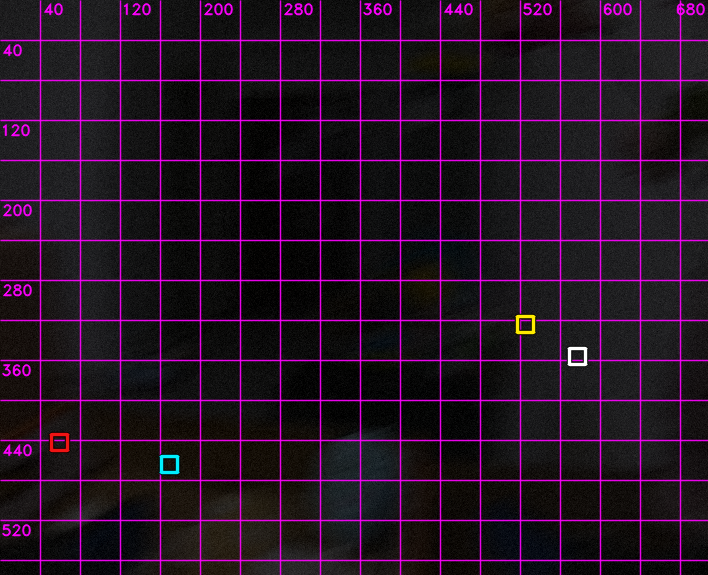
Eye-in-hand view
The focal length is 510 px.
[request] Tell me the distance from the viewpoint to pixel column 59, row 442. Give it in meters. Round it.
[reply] 0.39 m
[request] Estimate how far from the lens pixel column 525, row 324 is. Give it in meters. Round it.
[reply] 1.80 m
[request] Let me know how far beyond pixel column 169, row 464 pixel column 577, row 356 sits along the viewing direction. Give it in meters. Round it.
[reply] 0.84 m
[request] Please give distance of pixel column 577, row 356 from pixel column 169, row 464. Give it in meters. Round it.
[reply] 1.14 m
